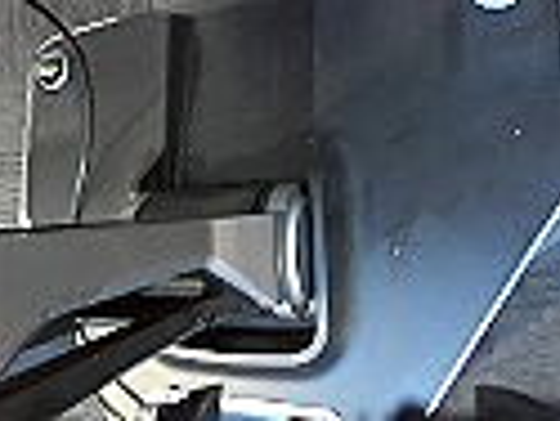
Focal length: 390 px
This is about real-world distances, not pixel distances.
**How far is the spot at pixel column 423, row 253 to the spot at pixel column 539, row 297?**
37.0cm

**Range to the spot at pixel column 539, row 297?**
60.8cm

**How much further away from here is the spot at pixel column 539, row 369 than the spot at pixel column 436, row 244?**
23.5cm

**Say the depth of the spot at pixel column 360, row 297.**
39.2cm

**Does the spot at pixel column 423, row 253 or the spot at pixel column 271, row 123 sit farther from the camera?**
the spot at pixel column 271, row 123

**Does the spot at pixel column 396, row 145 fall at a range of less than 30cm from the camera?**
no

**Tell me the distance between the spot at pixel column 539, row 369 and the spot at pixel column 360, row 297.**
42.8cm

